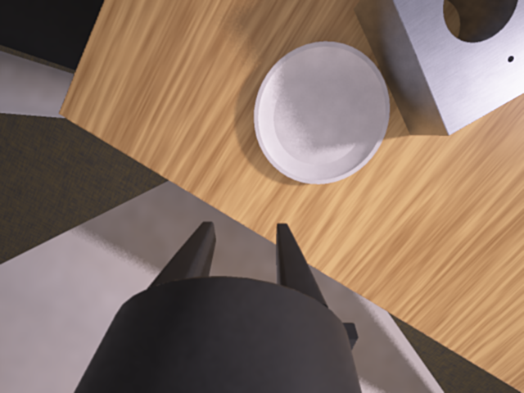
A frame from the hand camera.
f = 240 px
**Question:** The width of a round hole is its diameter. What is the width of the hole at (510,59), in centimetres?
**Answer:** 0.5

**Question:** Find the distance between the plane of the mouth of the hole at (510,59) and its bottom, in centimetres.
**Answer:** 0.4

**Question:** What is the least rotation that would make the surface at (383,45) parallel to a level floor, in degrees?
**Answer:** 90

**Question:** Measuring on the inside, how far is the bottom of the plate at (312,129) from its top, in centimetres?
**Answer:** 0.7

